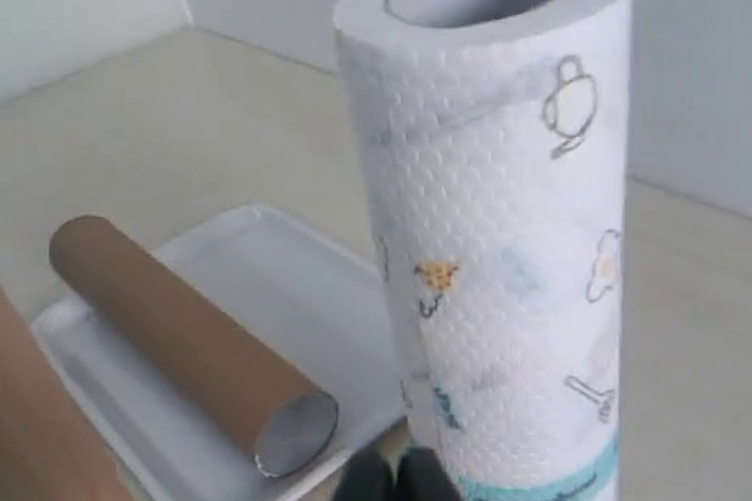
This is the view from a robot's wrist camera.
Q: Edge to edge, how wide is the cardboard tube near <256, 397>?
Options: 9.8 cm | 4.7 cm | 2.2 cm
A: 4.7 cm
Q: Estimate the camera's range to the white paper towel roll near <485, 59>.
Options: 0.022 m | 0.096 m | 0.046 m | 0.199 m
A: 0.199 m
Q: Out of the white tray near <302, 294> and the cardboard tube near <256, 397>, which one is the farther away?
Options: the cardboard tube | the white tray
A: the white tray
